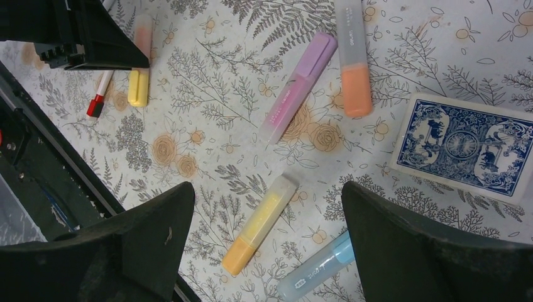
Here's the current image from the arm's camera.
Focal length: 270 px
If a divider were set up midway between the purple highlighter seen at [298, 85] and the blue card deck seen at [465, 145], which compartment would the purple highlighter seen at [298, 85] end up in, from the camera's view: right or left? left
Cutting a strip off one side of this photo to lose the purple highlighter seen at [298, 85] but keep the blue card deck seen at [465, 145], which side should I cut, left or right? left
